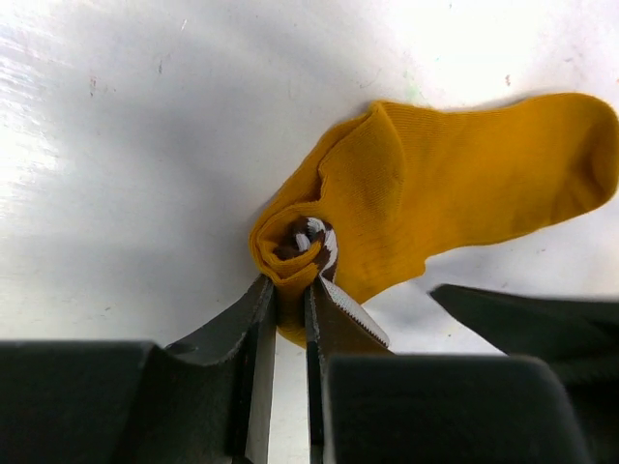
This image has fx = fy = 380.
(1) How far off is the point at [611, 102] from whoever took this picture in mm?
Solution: The point at [611, 102] sits about 243 millimeters away.
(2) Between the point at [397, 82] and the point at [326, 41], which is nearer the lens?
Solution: The point at [326, 41].
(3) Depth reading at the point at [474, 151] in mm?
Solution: The point at [474, 151] sits about 193 millimeters away.
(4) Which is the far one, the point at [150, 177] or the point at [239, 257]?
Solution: The more distant is the point at [239, 257].
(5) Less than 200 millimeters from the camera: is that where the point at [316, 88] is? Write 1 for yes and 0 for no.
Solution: 1
